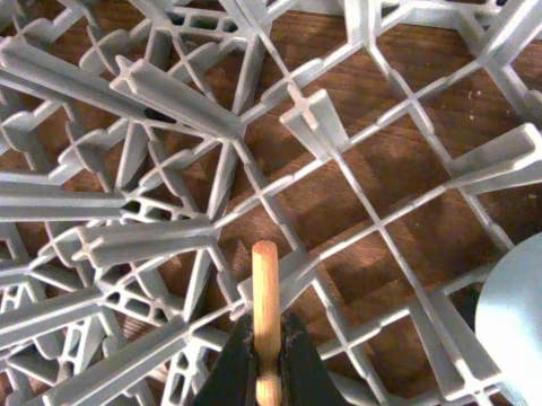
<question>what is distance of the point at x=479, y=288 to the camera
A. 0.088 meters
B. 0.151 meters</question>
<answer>B</answer>
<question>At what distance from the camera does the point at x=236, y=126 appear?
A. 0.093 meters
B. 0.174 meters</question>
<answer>B</answer>
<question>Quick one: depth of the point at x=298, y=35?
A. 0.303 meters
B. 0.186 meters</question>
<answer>B</answer>
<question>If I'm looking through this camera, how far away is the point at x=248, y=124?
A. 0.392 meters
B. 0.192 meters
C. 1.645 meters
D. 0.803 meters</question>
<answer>B</answer>
